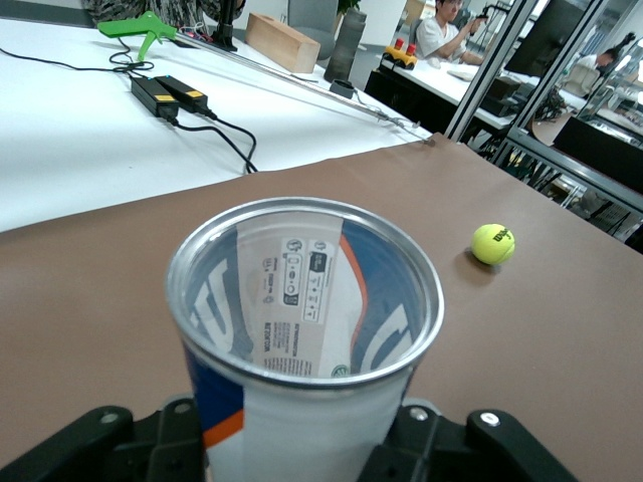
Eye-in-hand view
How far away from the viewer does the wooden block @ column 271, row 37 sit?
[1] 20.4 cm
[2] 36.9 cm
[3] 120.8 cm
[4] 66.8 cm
[3] 120.8 cm
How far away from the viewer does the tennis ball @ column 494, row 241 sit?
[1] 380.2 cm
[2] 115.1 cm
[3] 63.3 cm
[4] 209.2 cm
[3] 63.3 cm
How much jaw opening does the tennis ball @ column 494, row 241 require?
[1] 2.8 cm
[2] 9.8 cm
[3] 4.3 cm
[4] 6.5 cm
[4] 6.5 cm
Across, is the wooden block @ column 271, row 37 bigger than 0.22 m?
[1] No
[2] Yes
[1] No
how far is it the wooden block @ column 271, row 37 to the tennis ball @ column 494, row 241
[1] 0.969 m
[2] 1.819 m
[1] 0.969 m
